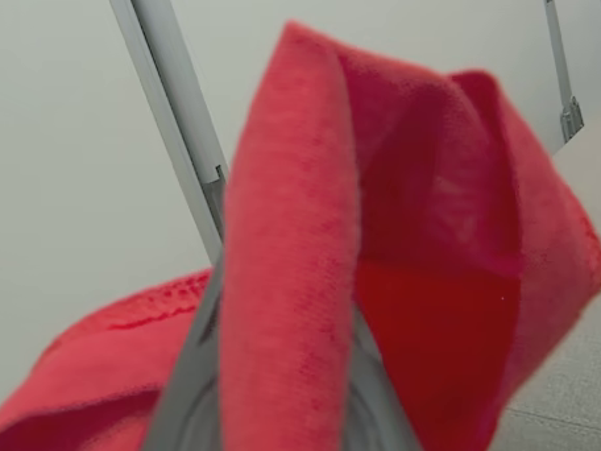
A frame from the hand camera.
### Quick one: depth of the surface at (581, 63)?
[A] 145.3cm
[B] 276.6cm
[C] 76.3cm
[A]

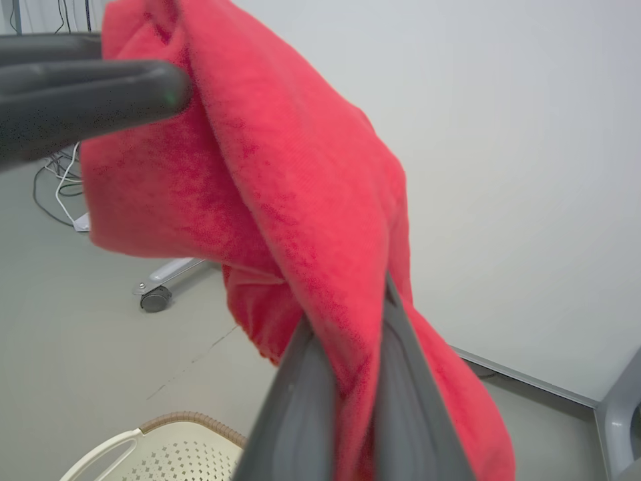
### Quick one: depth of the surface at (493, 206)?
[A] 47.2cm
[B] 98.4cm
[A]

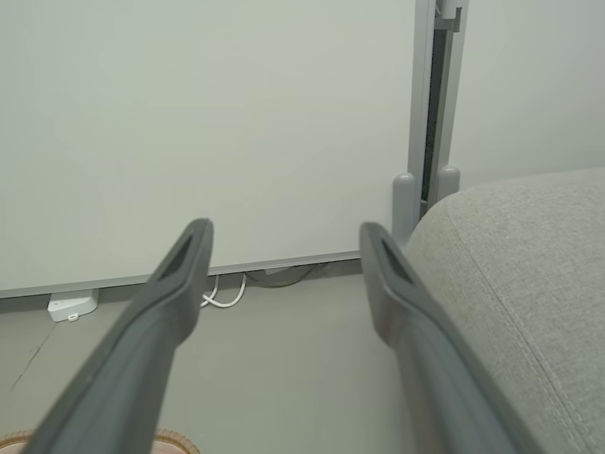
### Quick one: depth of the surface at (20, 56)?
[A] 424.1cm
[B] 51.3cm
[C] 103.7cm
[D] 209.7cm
[B]

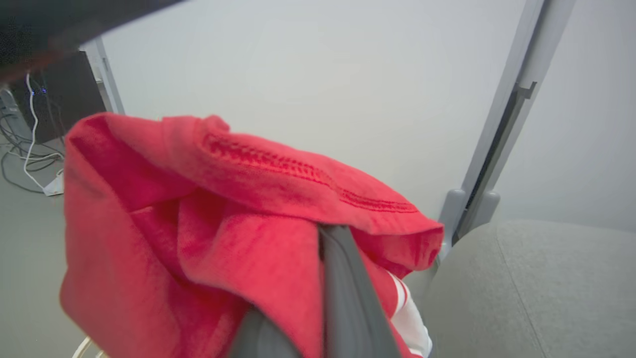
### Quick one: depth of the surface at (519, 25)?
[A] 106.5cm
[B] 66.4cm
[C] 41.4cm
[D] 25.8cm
[C]

